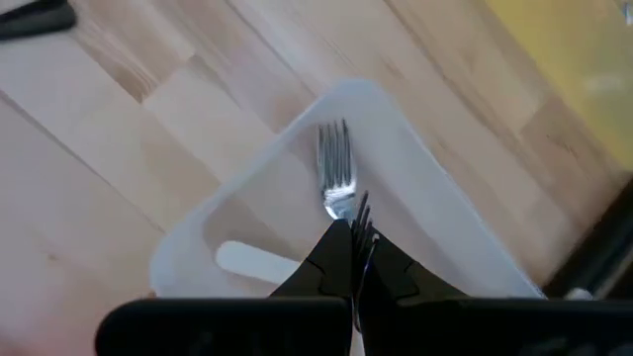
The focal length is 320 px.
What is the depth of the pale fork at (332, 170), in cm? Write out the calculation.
True size ≈ 2.4 cm
Edges: (317, 171), (354, 169)
Size in the image = √((354 − 317)² + (171 − 169)²) = 37 px
Depth = focal length × true size ÷ size in the image = 320 × 2.4 ÷ 37 = 20.8 cm
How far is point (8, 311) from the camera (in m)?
0.173
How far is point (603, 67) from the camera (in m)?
0.245
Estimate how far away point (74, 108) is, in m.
0.173
